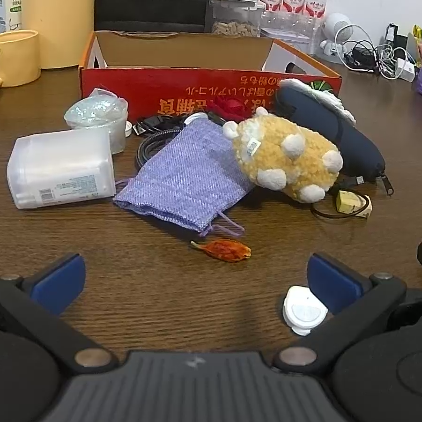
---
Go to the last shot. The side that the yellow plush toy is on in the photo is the right.
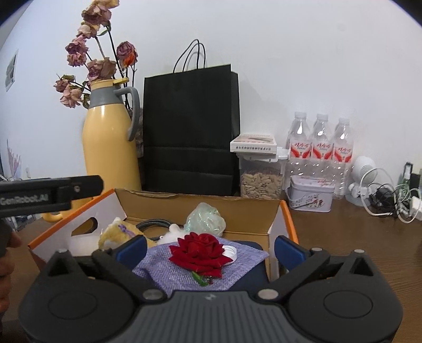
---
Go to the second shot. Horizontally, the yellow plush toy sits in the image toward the left.
